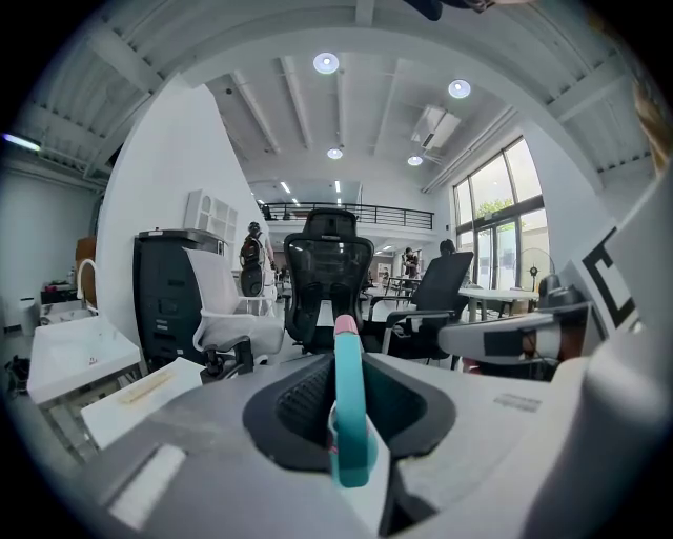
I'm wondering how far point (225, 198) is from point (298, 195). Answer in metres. 3.74m.
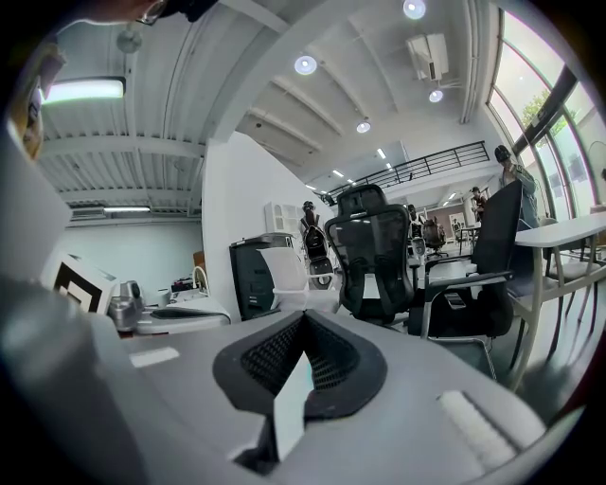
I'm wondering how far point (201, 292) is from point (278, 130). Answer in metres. 5.74m.
